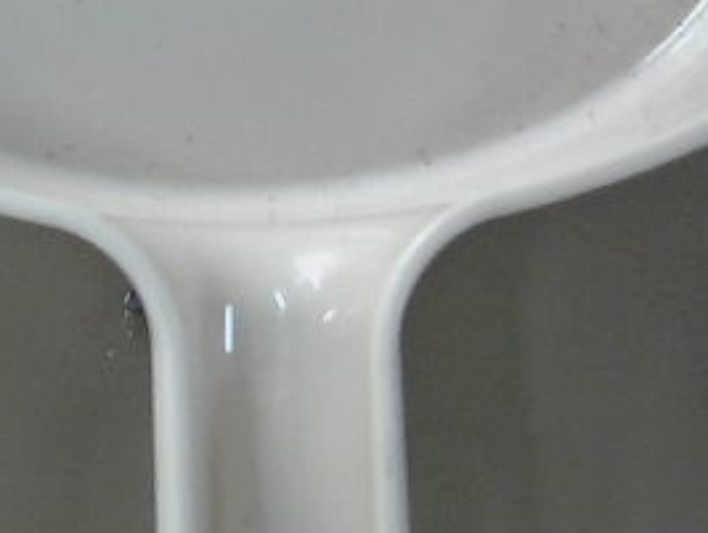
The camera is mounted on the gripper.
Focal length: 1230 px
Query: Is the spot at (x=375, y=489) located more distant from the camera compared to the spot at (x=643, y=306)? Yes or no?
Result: No
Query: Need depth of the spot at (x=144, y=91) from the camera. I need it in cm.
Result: 21.9cm
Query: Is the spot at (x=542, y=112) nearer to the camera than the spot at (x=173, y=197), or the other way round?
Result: The spot at (x=173, y=197)
